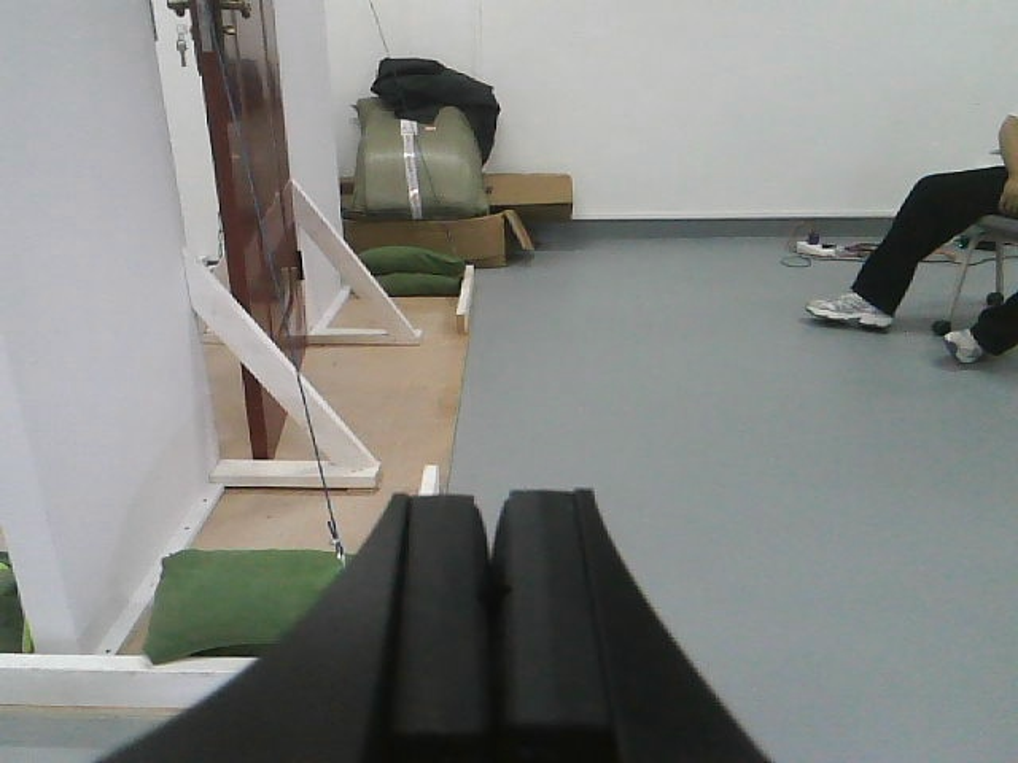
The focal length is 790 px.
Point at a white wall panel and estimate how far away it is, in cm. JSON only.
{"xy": [81, 317], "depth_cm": 129.0}
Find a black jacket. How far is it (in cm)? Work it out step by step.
Position in the image: (428, 85)
Edge pixels: (379, 67), (495, 129)
Size in pixels = sqrt((495 - 379)**2 + (129 - 67)**2) = 132 px
Actual size ~ 61.5 cm
Distance from the camera = focal length * actual size / size in pixels = 790 * 61.5 / 132 = 368.1 cm
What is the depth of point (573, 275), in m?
3.537
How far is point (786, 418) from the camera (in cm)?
221.1
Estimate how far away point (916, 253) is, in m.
2.751
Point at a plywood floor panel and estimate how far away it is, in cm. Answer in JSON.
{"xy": [396, 398], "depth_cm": 232.7}
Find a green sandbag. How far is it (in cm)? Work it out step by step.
Position in the image: (231, 601)
Edge pixels: (242, 550), (242, 654)
Size in pixels = 654 - 550 = 104 px
Actual size ~ 16.4 cm
Distance from the camera = focal length * actual size / size in pixels = 790 * 16.4 / 104 = 124.6 cm
